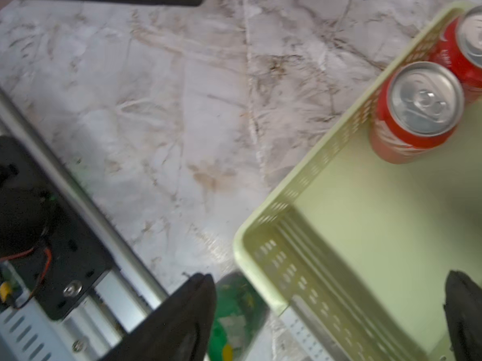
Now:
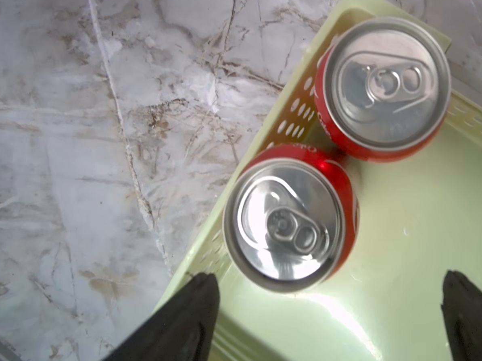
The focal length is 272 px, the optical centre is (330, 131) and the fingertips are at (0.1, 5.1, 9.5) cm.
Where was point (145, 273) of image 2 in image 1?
[241, 176]
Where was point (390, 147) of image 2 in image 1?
out of view
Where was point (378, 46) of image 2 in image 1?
out of view
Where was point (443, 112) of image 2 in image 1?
out of view
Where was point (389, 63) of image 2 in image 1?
out of view
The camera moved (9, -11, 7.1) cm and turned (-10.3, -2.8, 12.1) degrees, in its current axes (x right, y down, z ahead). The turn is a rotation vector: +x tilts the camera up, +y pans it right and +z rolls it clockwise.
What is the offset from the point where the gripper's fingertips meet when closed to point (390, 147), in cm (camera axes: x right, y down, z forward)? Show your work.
In image 1: out of view, so can't triangulate
Depth ≈ 11.8 cm
Right of the camera = (x - centre x) · depth / focal length = (390 - 330) · 11.8 / 272 = 2.6 cm
Down from the camera = (y - centre y) · depth / focal length = (147 - 131) · 11.8 / 272 = 0.7 cm
Offset = (right, down, depth) - fingertips = (2.6, 0.7, 11.8) - (0.1, 5.1, 9.5) = (2.5, -4.4, 2.3) cm
Between the fingers? no
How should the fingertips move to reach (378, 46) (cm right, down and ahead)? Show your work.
In image 1: out of view, so can't triangulate
Depth ≈ 12.0 cm
Right of the camera ≈ 2.1 cm
Down from the camera ≈ -3.5 cm
Offset = (right, down, depth) - fingertips = (2.1, -3.5, 12.0) - (0.1, 5.1, 9.5) = (2.0, -8.6, 2.5) cm
Between the fingers? no
